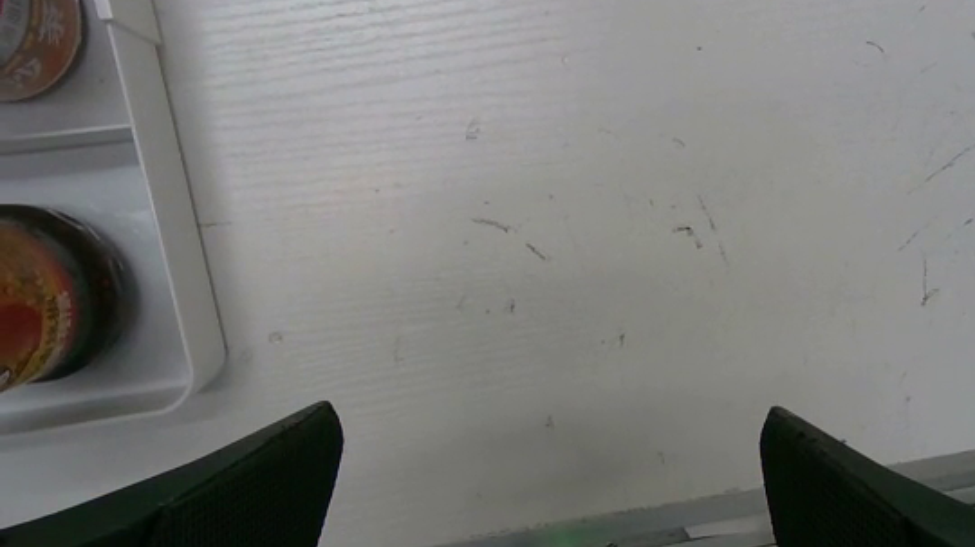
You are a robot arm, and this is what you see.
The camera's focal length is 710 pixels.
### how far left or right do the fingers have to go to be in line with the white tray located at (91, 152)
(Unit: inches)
left by 7.2 in

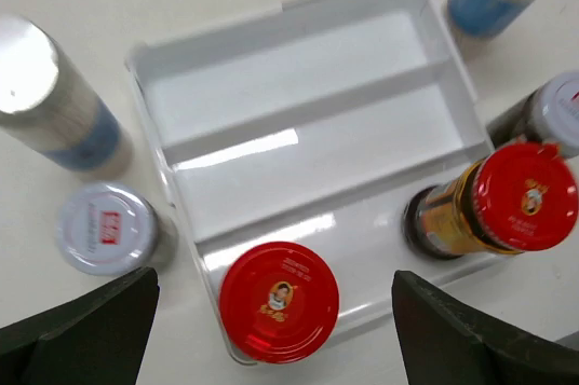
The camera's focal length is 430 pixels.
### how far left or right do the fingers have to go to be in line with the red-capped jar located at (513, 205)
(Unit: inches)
right by 5.4 in

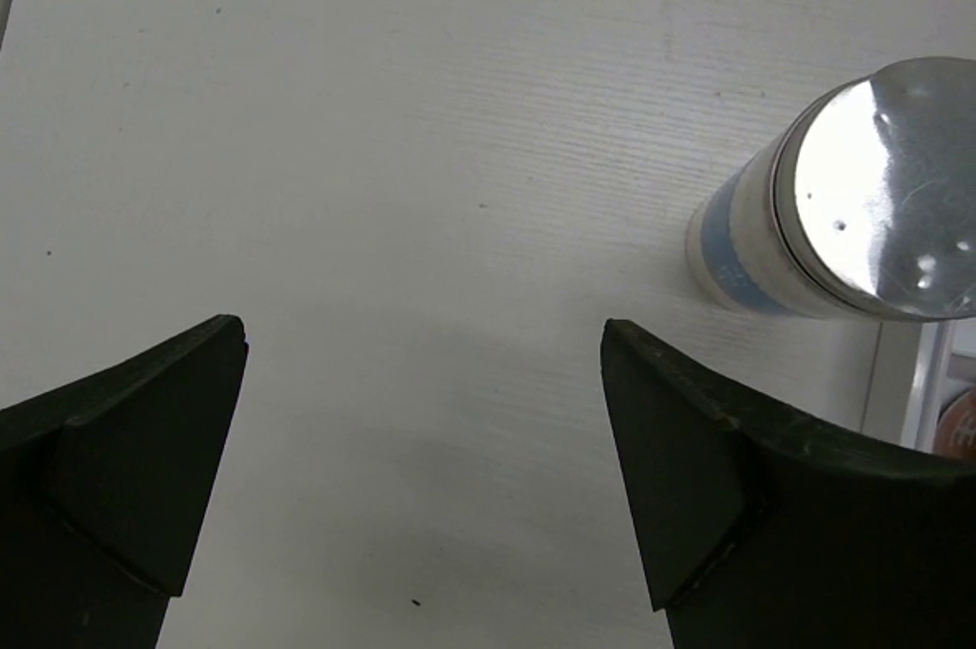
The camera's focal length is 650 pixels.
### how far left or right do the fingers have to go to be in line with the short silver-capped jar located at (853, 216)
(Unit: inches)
right by 3.7 in

